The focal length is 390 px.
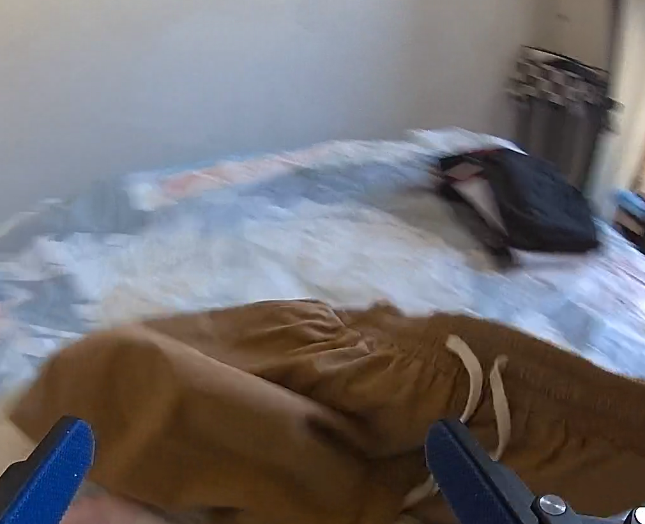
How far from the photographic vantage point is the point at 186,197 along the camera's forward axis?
62.0cm

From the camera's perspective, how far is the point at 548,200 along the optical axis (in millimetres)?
722

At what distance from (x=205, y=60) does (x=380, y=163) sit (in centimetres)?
52.8

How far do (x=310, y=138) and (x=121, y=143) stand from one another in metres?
0.577

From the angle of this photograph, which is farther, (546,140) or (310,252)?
(546,140)

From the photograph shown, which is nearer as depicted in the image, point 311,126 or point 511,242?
point 511,242

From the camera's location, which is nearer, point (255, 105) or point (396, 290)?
point (396, 290)

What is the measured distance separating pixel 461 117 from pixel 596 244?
3.529 ft

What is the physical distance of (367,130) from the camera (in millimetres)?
1323

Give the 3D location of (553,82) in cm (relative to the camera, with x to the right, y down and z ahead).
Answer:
(110.6, -85.2, 148.0)

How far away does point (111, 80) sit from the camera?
2.566ft

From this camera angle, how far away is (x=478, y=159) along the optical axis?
776 millimetres

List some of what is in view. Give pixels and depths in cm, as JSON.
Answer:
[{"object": "bed", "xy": [239, 276], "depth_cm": 55.5}]

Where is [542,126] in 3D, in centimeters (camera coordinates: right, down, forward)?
(113.4, -69.9, 170.6)

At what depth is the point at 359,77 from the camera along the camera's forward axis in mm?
1200

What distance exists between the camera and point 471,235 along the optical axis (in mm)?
698

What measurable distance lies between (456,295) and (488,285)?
0.252ft

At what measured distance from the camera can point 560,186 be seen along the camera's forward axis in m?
0.765
